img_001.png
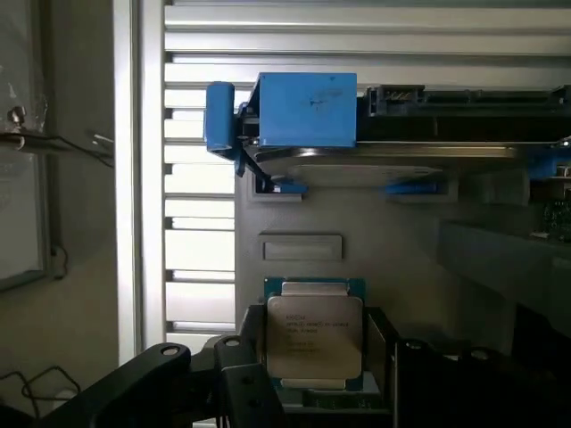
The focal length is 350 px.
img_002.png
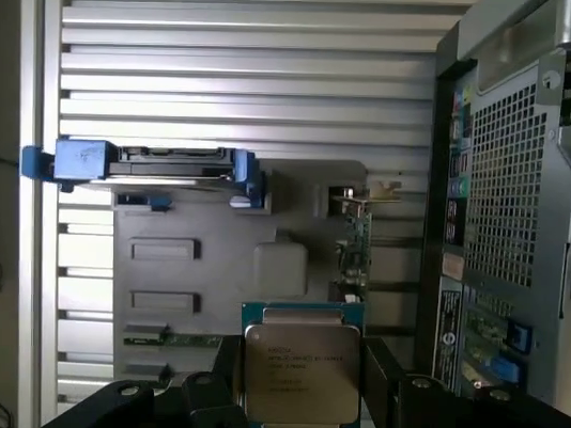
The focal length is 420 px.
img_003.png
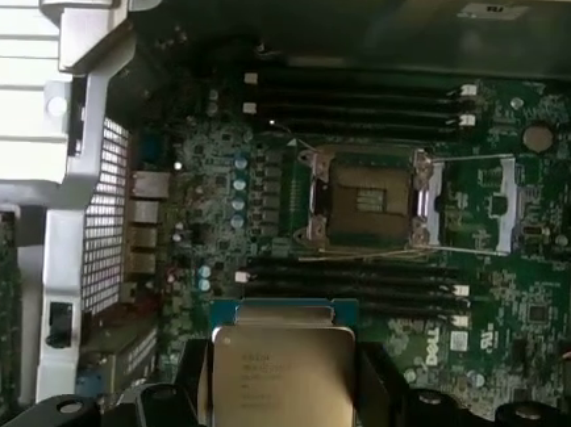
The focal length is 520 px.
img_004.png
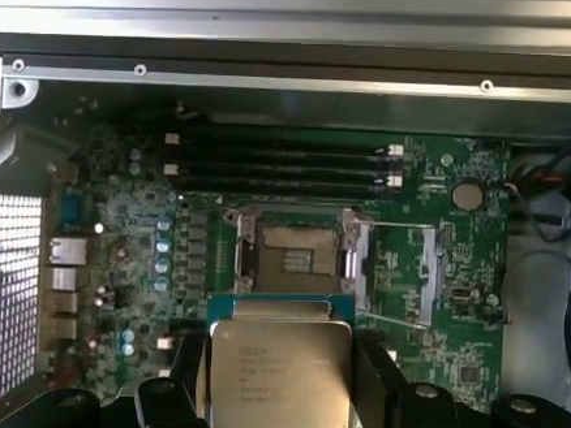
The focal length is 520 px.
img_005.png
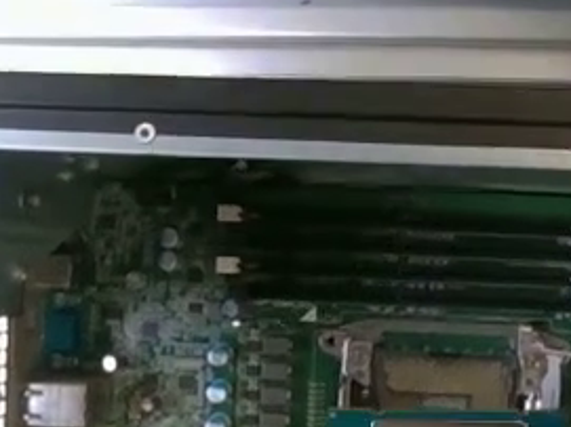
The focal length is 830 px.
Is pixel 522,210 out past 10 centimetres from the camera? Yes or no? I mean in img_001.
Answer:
yes
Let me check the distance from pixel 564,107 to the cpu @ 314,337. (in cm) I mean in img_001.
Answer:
11.0 centimetres
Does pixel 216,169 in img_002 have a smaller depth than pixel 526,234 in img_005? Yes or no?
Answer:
yes
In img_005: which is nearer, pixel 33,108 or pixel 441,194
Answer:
pixel 33,108
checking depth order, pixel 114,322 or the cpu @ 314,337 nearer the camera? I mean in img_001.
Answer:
the cpu @ 314,337
